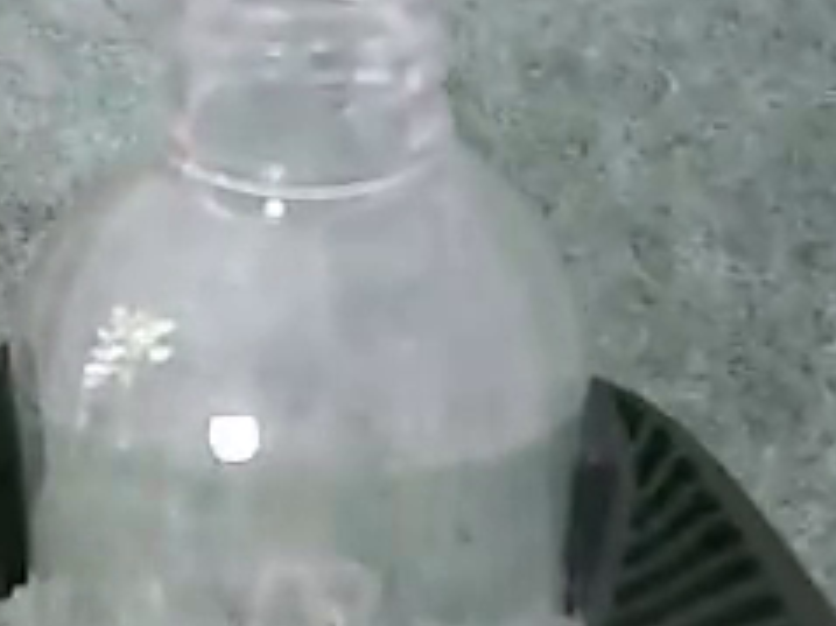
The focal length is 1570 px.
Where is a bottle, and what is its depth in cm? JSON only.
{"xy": [299, 340], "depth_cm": 13.4}
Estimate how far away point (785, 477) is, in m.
0.232
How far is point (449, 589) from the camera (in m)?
0.136
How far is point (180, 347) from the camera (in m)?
0.134
